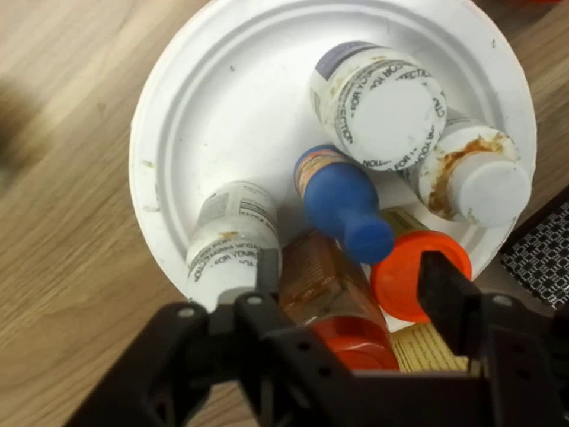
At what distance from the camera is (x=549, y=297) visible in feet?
0.74

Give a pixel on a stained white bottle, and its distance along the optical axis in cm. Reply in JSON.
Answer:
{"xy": [475, 178], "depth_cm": 15.8}

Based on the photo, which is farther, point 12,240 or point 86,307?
point 86,307

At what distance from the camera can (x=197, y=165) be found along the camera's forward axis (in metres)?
0.25

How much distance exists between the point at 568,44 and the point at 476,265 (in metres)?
0.13

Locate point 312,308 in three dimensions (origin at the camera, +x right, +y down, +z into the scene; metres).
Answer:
(0.012, 0.043, 0.195)

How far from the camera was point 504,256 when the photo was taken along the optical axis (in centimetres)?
26.5

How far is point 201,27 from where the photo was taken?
204 millimetres

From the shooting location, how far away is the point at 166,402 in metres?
0.09

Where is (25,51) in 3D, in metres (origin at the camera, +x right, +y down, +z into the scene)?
(-0.134, -0.084, 0.222)

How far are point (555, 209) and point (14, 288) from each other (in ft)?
1.11

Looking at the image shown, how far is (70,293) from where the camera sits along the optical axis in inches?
10.99

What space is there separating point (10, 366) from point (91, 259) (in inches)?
4.32

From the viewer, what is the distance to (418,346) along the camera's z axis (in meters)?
0.28

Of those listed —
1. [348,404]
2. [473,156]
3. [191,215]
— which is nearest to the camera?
[348,404]

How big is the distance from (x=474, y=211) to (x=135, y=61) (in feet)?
0.59

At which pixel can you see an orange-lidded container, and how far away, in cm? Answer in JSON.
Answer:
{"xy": [406, 284], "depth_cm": 22.0}

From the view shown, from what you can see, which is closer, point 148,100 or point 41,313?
point 148,100

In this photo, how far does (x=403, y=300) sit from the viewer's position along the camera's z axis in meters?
0.22
